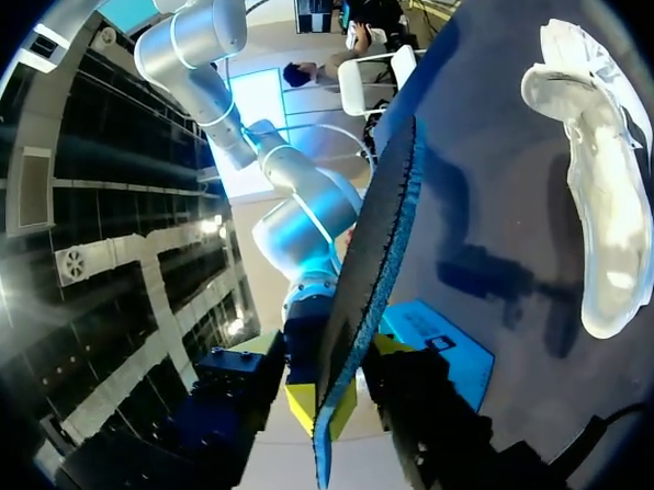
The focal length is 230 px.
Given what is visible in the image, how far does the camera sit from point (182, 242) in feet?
14.203

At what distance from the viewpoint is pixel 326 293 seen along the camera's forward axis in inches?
10.62

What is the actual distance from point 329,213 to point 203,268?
18.134ft

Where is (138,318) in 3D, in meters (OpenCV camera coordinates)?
(-3.170, 1.253, 2.814)

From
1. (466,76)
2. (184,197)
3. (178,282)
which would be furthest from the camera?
(184,197)

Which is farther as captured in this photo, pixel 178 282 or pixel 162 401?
pixel 178 282

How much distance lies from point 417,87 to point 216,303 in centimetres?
597.3

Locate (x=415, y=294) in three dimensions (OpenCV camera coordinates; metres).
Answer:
(0.289, 0.161, 0.709)

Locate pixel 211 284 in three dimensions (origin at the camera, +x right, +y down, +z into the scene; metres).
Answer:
(-2.857, 0.982, 5.181)

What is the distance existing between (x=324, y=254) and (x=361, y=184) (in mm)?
1955

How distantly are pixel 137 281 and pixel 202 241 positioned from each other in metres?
2.212

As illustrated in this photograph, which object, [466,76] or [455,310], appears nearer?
[466,76]

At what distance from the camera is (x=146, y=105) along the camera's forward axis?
9.784 feet

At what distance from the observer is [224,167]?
1.725 meters

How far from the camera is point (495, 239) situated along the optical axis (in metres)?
0.317

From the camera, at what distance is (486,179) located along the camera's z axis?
315 mm

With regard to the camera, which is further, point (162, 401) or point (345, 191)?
point (162, 401)

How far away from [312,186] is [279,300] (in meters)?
2.382

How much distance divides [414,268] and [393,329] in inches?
10.02

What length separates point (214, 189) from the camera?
558.6cm

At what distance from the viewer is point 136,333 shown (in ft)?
8.751

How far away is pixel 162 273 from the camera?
3632 millimetres

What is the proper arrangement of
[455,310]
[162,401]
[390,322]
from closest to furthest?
[455,310]
[390,322]
[162,401]
